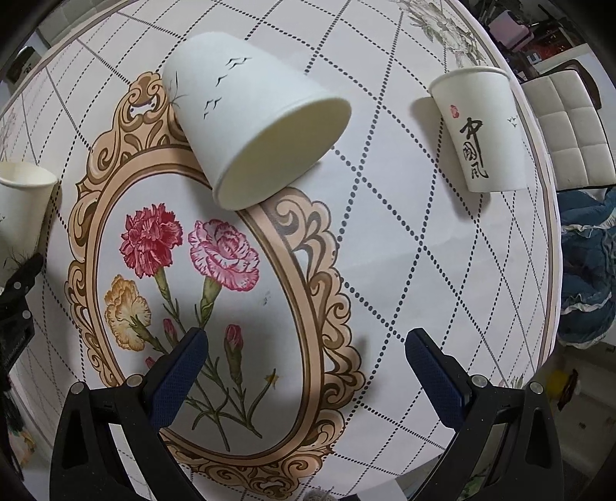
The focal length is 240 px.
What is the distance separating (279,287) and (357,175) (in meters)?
0.09

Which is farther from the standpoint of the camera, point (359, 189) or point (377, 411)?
point (377, 411)

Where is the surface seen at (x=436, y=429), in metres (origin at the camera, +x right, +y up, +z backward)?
(0.145, -0.188, -0.184)

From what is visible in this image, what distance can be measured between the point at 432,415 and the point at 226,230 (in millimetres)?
255

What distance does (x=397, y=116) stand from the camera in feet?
0.47

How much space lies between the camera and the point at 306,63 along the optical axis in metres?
0.13

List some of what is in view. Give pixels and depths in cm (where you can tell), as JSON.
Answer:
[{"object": "white padded chair", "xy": [570, 127]}, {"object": "flower medallion", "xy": [185, 270], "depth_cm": 13.4}, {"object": "round table", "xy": [404, 270], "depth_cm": 15.6}]

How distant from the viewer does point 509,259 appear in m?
0.18

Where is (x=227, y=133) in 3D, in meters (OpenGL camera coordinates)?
(-0.028, 0.045, -0.073)

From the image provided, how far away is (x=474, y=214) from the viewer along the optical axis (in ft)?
0.54

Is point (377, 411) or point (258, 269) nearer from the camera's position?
point (258, 269)

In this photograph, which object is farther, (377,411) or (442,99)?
(377,411)

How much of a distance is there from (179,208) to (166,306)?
0.208 feet

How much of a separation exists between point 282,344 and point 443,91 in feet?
0.72

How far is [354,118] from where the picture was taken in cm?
14.0

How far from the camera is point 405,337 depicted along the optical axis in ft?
0.53

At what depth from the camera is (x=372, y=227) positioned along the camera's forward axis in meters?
0.15

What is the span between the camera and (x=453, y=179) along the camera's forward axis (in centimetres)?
15.7
